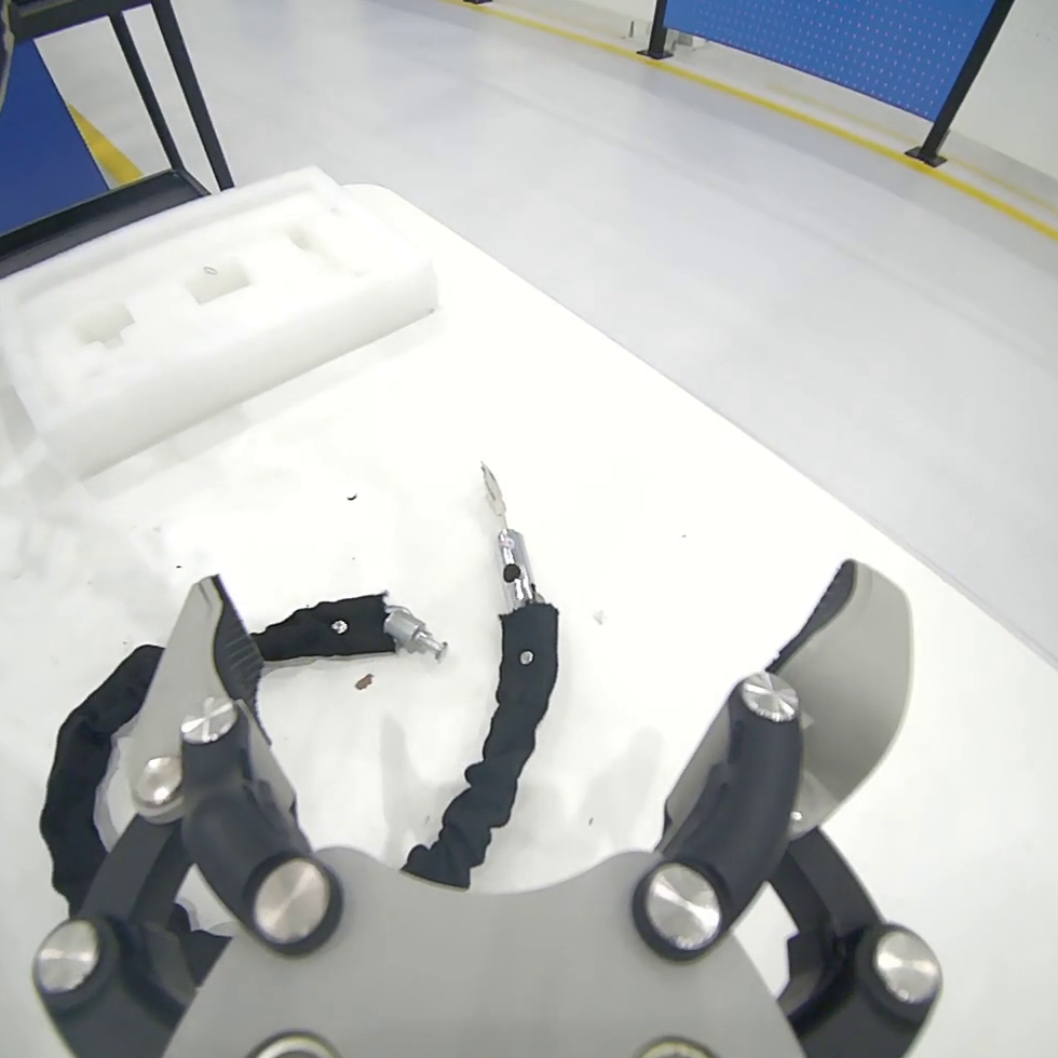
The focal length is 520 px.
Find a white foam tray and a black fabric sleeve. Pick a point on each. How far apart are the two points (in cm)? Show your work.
White foam tray: pixel (181, 314), depth ≈ 37.8 cm
Black fabric sleeve: pixel (478, 809), depth ≈ 23.5 cm
Offset in the image plane ≈ 37.7 cm
Depth offset = 37.8 − 23.5 = 14.3 cm
Distance = √(offset in the image plane² + depth offset²) = √(37.7² + 14.3²) = 40.3 cm
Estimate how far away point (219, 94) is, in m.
2.125
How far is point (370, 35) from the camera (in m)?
2.502
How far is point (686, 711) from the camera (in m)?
0.272
